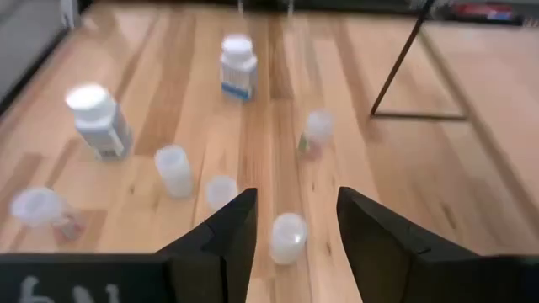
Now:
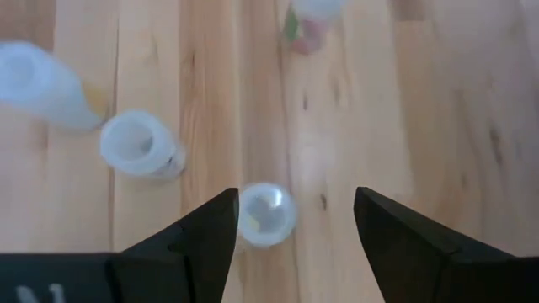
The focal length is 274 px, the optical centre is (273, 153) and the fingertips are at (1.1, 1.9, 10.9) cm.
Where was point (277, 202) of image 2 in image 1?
[297, 239]
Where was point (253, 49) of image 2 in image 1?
[280, 157]
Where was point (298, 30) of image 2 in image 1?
[307, 146]
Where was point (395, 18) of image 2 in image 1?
[366, 141]
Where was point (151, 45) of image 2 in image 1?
[222, 153]
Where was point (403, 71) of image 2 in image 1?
[375, 171]
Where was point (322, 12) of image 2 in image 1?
[320, 135]
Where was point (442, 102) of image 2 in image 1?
[404, 189]
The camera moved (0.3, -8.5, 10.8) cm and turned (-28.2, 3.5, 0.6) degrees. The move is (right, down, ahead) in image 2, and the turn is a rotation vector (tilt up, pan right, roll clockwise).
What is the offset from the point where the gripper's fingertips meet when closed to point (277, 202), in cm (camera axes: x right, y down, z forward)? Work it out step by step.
In image 1: (297, 239)
Lens distortion: small
Without the rotation = (297, 239) rotated by (28.2, -3.5, -0.6) degrees = (280, 101)
Parallax in y = 101 − 202 = -101 px
Pixels from centre = 101 − 153 = -52 px
Depth = (focal length × move down − pixels from centre × move ahead) ÷ parallax = (274 × (-8.5) − (-52) × 10.8) ÷ (-101) = (-2329 − (-561.6)) ÷ (-101) = -1767.4 ÷ (-101) = 17.5 cm
Right of the camera = (x − centre x) × depth ÷ focal length = (277 − 273) × 17.5 ÷ 274 = 0.3 cm
Down from the camera = (y − centre y) × depth ÷ focal length = (202 − 153) × 17.5 ÷ 274 = 3.1 cm
Offset = (right, down, depth) − fingertips = (0.3, 3.1, 17.5) − (1.1, 1.9, 10.9) = (-0.8, 1.2, 6.6) cm
Would the fingertips close on that exact spot? no
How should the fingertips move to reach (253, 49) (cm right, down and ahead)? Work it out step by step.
In image 1: (280, 157)
Lens distortion: small
Without the rotation = (280, 157) rotated by (28.2, -3.5, -0.6) degrees = (262, 11)
Parallax in y = 11 − 49 = -38 px
Pixels from centre = 11 − 153 = -142 px
Depth = (focal length × move down − pixels from centre × move ahead) ÷ parallax = (274 × (-8.5) − (-142) × 10.8) ÷ (-38) = (-2329 − (-1533.6)) ÷ (-38) = -795.4 ÷ (-38) = 20.9 cm
Right of the camera = (x − centre x) × depth ÷ focal length = (253 − 273) × 20.9 ÷ 274 = -1.5 cm
Down from the camera = (y − centre y) × depth ÷ focal length = (49 − 153) × 20.9 ÷ 274 = -7.9 cm
Offset = (right, down, depth) − fingertips = (-1.5, -7.9, 20.9) − (1.1, 1.9, 10.9) = (-2.6, -9.8, 10.0) cm
Would the fingertips close on that exact spot? no
